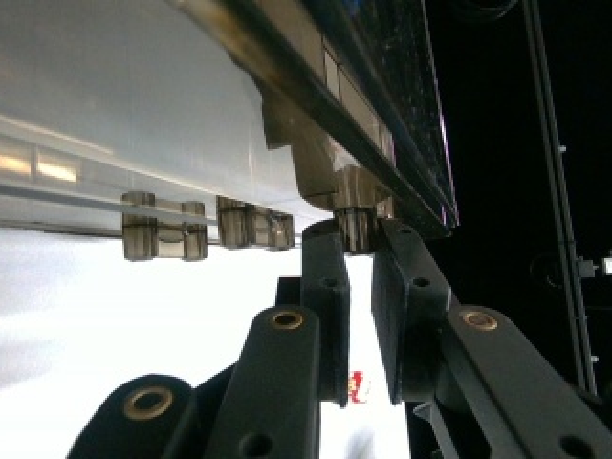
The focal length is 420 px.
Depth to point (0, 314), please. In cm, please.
10.9 cm

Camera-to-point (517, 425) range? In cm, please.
4.8 cm

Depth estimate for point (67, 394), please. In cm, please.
12.2 cm

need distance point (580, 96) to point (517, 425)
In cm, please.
126.2 cm

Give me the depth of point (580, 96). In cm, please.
104.2 cm

